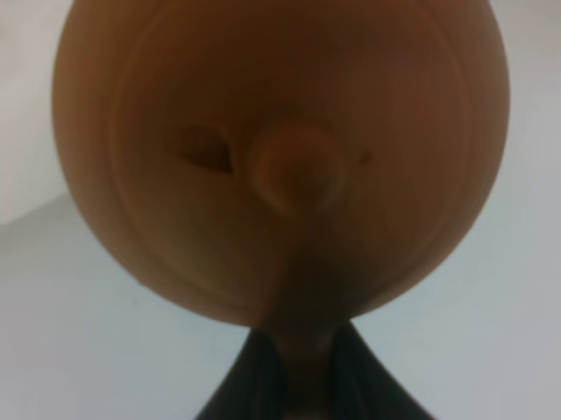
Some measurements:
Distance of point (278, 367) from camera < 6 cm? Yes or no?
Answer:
no
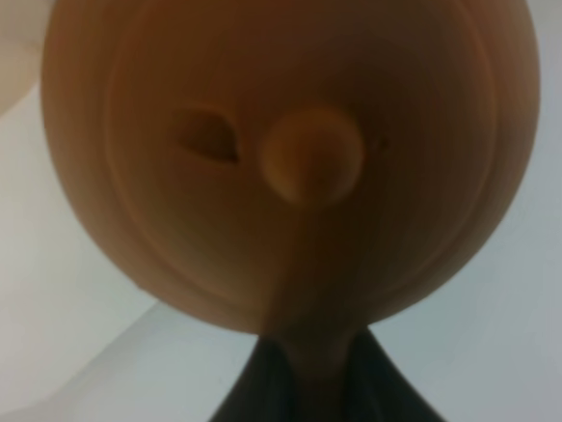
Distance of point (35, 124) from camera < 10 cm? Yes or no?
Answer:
no
